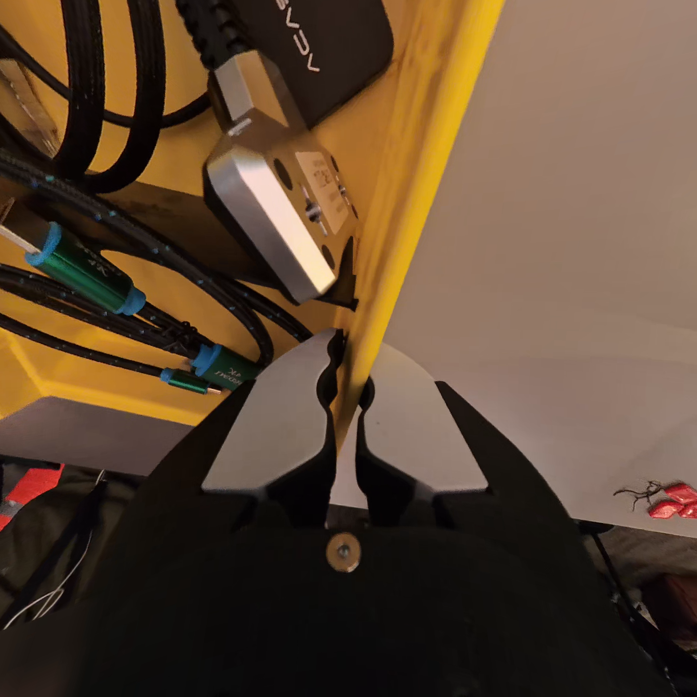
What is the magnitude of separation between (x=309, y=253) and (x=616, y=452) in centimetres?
33.7

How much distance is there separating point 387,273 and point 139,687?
8.8cm

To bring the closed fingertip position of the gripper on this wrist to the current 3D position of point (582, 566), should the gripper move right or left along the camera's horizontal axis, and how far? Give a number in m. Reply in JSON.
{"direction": "right", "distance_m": 0.043}

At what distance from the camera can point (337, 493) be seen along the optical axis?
36.2cm

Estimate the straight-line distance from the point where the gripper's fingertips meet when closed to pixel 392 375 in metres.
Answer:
0.052

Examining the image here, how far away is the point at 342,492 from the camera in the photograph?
359 mm

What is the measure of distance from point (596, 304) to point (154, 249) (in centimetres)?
23.2

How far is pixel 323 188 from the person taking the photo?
0.333ft

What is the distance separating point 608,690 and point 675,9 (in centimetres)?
20.2

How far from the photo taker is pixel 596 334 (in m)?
0.194

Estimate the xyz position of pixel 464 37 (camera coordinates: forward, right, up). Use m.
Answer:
(0.055, 0.022, 0.058)

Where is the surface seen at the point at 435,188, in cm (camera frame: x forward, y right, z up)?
(7.0, 2.1, 3.8)

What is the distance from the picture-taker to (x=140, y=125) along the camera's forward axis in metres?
0.095

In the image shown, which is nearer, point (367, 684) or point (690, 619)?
point (367, 684)

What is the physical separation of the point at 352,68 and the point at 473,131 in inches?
2.42

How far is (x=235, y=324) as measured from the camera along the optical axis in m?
0.206

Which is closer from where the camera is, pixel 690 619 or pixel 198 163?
pixel 198 163

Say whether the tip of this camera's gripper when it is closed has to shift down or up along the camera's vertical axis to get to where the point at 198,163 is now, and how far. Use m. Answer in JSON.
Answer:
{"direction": "up", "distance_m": 0.086}

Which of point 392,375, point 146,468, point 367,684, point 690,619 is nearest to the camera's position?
point 367,684

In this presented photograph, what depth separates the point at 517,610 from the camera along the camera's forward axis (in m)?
0.044

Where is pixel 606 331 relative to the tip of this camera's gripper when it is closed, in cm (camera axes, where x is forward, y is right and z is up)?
(4.7, 17.0, 0.5)

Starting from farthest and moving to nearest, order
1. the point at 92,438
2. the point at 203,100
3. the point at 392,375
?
the point at 92,438 → the point at 203,100 → the point at 392,375

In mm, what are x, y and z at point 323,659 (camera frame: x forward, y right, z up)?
(40, -3, -42)

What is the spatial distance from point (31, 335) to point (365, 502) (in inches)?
13.71

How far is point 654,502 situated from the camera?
361 mm

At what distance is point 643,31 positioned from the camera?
0.366ft

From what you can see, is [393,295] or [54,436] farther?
[54,436]
